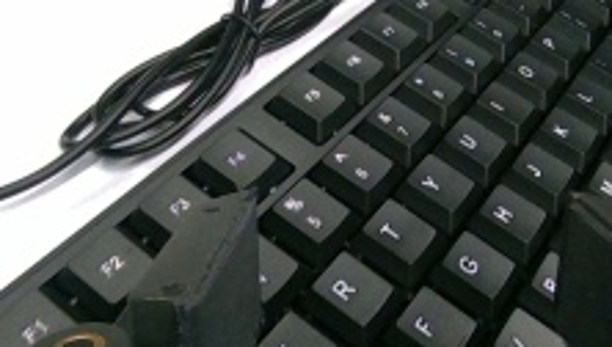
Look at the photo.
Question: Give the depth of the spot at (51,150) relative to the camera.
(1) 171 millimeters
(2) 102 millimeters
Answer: 1

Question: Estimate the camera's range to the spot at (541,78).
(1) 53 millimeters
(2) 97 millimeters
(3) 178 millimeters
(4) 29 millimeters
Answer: 3

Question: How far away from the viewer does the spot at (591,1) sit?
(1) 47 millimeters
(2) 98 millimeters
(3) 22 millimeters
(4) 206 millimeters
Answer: 4

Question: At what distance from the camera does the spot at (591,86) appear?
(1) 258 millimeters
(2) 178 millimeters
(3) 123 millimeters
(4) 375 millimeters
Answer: 2

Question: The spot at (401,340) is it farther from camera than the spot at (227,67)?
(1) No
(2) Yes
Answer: 1

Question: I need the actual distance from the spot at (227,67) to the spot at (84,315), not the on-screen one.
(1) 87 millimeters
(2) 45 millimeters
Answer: 1

